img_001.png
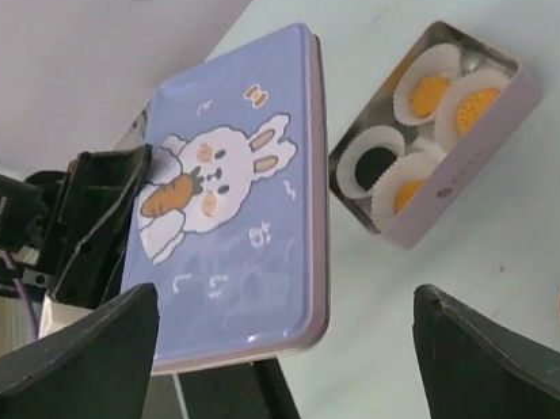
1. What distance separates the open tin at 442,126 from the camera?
484 mm
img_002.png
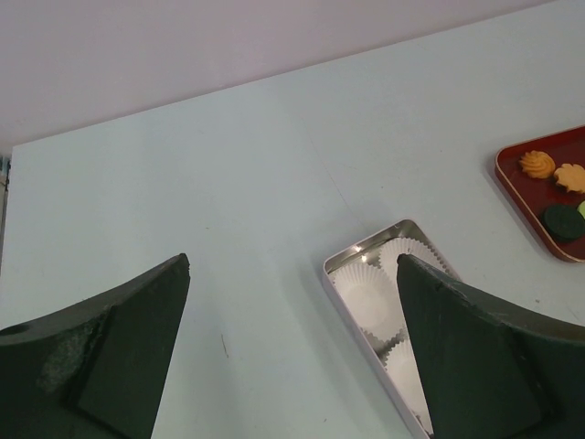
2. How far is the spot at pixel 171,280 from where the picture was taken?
130 mm
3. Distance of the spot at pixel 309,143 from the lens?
499 mm
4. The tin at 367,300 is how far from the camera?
378 mm
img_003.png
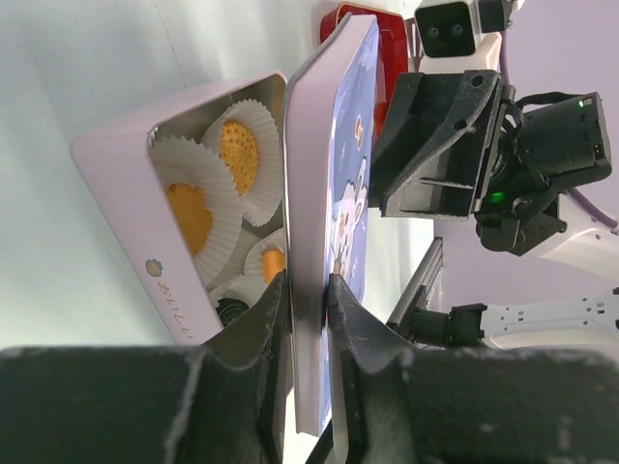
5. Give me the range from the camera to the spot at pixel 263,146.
258 mm
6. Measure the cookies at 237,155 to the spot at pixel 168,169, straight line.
56 mm
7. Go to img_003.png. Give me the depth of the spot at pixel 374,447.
48 mm
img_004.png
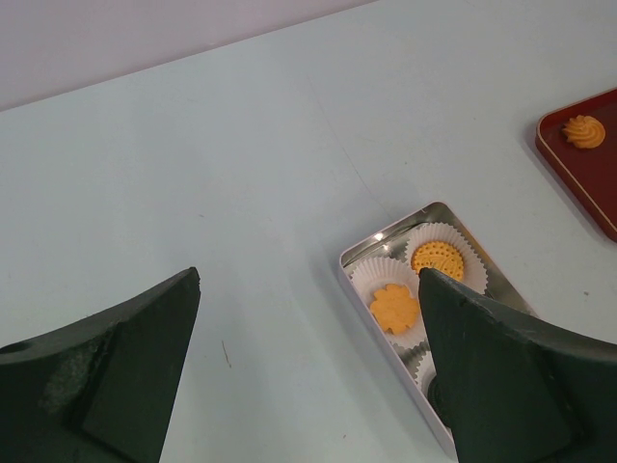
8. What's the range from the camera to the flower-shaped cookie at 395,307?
335 mm
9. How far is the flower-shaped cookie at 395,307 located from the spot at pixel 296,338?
94 mm
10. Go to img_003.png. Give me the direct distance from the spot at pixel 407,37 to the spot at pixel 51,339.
565 mm
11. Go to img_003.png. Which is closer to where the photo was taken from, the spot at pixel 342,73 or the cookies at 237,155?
The spot at pixel 342,73
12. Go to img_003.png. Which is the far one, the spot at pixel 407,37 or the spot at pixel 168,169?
The spot at pixel 407,37
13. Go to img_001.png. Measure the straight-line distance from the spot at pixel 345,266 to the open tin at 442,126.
168 mm
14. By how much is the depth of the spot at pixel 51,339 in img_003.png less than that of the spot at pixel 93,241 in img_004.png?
227 mm
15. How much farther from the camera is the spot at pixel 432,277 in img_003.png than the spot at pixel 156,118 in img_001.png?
544 mm
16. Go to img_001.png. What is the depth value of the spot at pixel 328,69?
651 mm
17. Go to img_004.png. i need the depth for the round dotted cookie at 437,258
351 mm
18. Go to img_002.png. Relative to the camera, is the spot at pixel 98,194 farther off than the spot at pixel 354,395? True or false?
True
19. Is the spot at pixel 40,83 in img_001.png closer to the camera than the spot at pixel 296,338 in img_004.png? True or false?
False
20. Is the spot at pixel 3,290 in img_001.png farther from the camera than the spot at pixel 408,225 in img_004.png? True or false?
True
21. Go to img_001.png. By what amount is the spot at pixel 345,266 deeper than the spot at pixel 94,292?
199 mm
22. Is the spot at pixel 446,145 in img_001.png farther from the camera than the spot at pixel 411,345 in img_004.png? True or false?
True
